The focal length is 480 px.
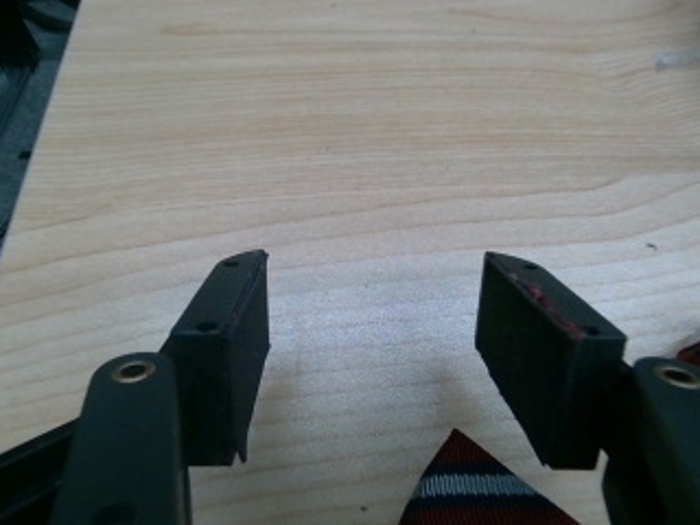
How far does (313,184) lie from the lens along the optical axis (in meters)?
0.146

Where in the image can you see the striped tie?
(471,493)

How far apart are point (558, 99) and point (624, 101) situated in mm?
23

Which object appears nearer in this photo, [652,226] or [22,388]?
[22,388]

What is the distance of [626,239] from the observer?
0.140 meters

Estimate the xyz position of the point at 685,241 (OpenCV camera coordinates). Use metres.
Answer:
(0.097, -0.006, 0.140)

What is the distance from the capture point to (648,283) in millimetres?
133

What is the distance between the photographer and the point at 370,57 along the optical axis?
0.586ft

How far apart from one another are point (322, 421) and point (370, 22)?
0.156m

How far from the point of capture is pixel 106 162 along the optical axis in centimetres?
14.7

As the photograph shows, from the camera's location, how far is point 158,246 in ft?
0.434

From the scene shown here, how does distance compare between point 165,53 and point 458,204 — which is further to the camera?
point 165,53

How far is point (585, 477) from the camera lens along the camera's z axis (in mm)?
100

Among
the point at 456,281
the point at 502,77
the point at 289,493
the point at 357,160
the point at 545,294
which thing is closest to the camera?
the point at 545,294

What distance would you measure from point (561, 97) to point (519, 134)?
2.6 cm

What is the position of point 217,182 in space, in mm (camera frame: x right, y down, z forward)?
(-41, -25, 145)

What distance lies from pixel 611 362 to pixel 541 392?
0.040 ft

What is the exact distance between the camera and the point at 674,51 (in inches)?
7.34
